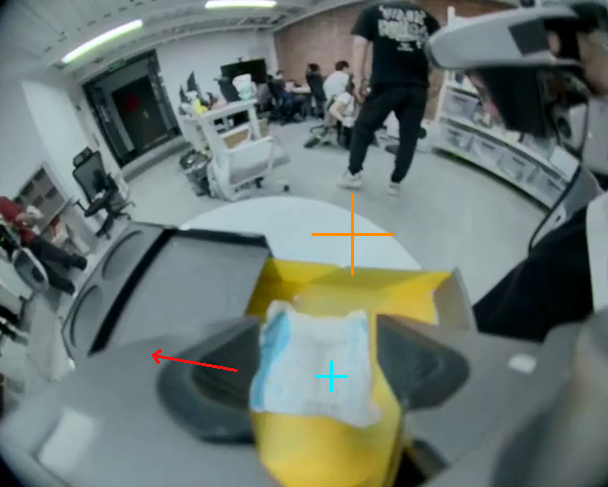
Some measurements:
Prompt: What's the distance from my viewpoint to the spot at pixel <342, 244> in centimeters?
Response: 23.9

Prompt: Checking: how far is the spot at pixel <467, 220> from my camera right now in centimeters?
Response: 106.0

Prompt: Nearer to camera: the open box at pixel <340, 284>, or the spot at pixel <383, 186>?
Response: open box at pixel <340, 284>

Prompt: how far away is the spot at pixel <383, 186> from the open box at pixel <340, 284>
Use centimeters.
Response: 155.8

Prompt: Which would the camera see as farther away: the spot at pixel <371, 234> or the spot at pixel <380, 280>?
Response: spot at pixel <371, 234>

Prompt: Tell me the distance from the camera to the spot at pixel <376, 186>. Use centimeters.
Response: 144.7

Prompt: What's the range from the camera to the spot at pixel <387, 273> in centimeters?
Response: 14.9

